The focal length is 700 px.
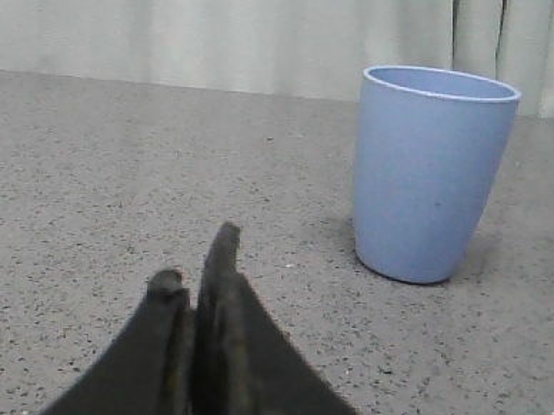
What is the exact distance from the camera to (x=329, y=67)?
2.575 ft

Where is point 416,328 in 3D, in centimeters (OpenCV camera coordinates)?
(6.5, 5.7, 34.4)

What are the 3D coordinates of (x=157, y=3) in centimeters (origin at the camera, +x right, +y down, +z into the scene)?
(-12.8, -22.1, 73.8)

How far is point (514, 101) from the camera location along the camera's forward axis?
34.6 centimetres

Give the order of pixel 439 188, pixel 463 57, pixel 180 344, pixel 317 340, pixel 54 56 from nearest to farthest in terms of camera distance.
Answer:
1. pixel 180 344
2. pixel 317 340
3. pixel 439 188
4. pixel 54 56
5. pixel 463 57

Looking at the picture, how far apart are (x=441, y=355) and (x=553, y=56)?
0.595 metres

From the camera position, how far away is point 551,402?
0.999 feet

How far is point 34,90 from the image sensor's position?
2.224 ft

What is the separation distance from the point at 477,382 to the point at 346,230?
0.154 meters

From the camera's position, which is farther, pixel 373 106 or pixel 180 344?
pixel 373 106

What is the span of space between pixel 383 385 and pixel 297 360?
216 millimetres

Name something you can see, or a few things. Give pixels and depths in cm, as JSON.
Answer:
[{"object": "matte pale blue cup", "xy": [430, 173], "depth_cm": 35.2}]

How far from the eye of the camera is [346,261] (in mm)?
403

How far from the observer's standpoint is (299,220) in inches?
17.84

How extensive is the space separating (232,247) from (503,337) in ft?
0.809

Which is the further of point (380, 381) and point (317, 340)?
point (317, 340)

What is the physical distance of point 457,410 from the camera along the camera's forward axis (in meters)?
0.290

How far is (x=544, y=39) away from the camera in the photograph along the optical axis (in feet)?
2.657
